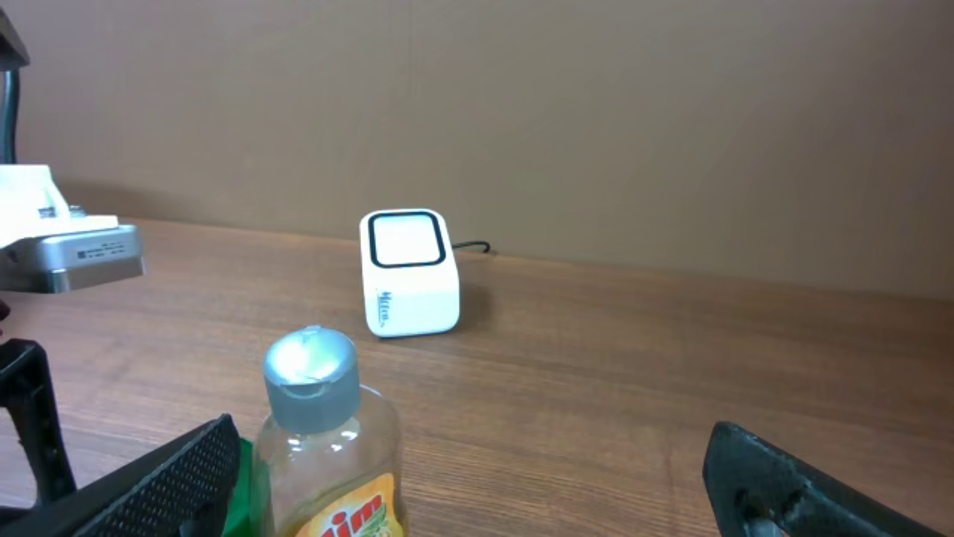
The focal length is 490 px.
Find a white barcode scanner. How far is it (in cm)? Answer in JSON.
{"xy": [409, 267], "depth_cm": 46.4}
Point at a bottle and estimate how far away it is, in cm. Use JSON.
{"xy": [325, 460], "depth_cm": 16.9}
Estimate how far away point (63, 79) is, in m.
0.681
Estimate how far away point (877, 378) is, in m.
0.429
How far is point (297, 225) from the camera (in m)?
0.706
